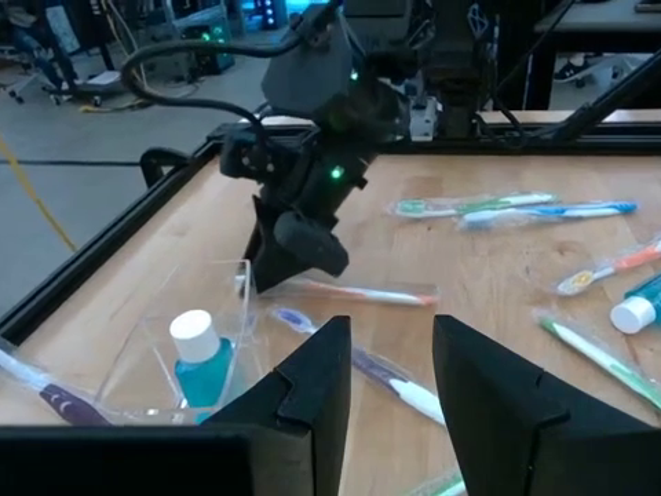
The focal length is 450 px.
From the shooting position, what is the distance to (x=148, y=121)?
3.576 m

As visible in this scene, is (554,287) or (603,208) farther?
(603,208)

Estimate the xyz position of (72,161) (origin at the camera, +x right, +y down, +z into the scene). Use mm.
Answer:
(-1724, -575, 3039)

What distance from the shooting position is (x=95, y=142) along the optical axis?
330.0 cm

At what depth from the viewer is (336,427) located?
79 millimetres

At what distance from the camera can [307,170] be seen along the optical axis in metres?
0.359

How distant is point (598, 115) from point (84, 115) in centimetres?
422.8

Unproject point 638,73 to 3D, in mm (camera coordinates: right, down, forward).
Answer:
(376, -213, 528)

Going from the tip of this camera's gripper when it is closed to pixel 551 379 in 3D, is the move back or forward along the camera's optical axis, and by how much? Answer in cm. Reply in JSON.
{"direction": "back", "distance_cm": 3.9}

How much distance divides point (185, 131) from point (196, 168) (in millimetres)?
2899

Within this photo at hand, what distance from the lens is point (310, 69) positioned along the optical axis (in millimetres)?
297

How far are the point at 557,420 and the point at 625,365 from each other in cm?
30.4

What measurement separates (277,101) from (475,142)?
1.233 ft

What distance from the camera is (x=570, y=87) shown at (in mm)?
3111

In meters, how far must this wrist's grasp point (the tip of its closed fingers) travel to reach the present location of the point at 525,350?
0.253

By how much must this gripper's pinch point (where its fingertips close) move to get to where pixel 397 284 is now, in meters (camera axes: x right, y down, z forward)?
(0.045, 0.012, 0.289)

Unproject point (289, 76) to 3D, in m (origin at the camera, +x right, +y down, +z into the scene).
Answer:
(-0.027, -0.116, 0.303)

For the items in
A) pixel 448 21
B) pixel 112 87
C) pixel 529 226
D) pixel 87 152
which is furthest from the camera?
pixel 112 87

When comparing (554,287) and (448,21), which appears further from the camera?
(448,21)

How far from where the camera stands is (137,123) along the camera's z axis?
11.711 feet

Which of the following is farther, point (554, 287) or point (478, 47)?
point (478, 47)

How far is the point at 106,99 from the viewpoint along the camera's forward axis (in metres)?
4.185

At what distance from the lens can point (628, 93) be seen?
1.784 ft

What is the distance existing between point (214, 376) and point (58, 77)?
4896 mm

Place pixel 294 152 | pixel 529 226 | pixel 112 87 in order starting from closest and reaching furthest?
pixel 294 152, pixel 529 226, pixel 112 87

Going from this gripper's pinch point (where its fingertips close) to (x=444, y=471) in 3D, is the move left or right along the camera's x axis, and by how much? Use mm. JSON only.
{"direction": "right", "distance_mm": 52}

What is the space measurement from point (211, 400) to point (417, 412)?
13.1cm
